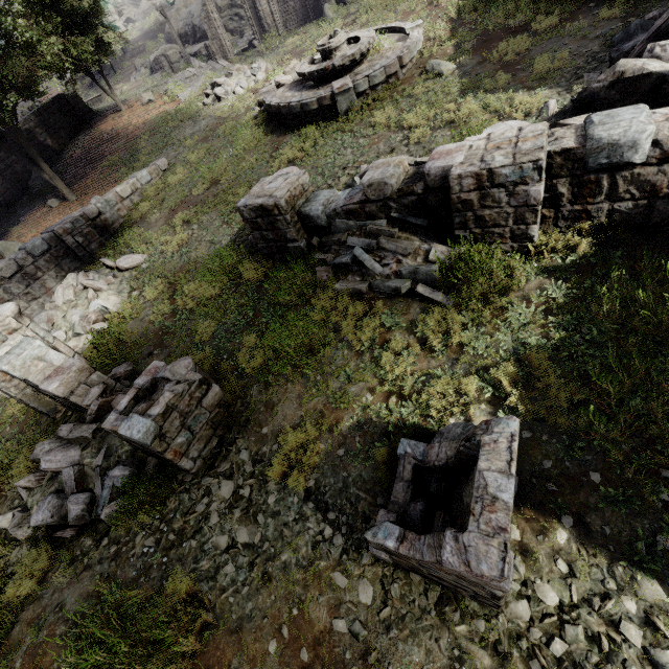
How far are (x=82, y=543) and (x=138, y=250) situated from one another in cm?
911

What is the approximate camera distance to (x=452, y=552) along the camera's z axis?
2.58 metres

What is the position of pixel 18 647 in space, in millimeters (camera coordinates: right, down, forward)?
(-4114, 4073, 4352)

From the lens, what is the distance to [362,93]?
35.9 feet

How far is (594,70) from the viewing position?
749 cm

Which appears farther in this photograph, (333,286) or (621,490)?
(333,286)

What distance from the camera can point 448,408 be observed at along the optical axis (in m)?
4.70

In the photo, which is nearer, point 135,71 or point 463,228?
point 463,228

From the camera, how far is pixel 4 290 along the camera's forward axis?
11.0 meters

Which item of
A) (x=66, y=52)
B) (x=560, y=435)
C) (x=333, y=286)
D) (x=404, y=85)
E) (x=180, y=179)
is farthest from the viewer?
(x=66, y=52)

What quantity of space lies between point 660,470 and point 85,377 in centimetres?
970

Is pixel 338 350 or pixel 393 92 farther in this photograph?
pixel 393 92

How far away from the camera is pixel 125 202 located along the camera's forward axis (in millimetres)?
14000

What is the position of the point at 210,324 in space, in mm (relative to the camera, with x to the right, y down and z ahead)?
(-2947, -236, 7957)

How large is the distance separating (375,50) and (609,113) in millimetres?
10993

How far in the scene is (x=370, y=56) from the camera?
12.3 m

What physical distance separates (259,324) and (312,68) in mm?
10415

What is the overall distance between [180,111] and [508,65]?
54.2 feet

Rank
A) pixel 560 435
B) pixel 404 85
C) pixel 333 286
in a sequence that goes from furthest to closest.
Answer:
pixel 404 85 > pixel 333 286 > pixel 560 435

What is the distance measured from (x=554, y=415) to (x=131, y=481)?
6.63m

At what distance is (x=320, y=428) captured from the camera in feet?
17.3

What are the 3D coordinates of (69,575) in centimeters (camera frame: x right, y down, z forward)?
(-402, 365, 507)

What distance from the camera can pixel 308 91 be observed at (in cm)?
1225
